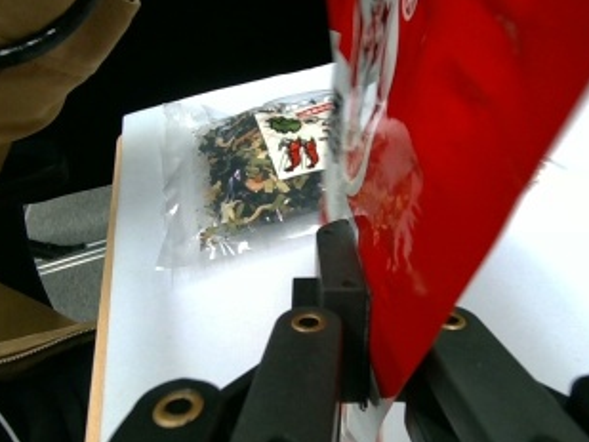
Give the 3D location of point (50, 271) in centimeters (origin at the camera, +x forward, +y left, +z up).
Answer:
(130.8, 74.9, -15.6)

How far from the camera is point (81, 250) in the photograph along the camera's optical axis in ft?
4.462

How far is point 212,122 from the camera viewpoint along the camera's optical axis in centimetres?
38.1

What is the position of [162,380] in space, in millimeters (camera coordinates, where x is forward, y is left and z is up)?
(216, 67, -82)

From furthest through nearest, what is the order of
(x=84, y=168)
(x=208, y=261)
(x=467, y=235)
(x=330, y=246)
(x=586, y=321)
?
1. (x=84, y=168)
2. (x=208, y=261)
3. (x=586, y=321)
4. (x=330, y=246)
5. (x=467, y=235)

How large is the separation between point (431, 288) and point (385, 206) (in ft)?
0.066

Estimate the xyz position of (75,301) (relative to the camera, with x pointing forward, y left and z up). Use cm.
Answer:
(120.1, 61.9, -23.0)

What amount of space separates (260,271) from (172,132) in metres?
0.182

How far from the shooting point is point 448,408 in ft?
0.190

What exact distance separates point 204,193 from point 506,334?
0.702 feet

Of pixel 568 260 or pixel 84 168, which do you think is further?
pixel 84 168

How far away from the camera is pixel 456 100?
5.4 centimetres

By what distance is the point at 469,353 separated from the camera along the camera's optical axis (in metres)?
0.062

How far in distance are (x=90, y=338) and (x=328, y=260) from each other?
32.1cm

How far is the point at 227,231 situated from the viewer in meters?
0.272

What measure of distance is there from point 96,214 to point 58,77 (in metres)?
1.327

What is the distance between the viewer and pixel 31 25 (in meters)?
0.245

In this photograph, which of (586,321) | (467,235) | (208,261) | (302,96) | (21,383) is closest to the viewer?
(467,235)

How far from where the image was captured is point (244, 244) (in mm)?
274

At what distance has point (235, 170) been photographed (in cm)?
30.6

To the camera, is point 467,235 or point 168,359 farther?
point 168,359

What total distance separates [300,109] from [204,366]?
0.763ft

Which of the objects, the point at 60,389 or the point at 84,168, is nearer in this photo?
the point at 60,389
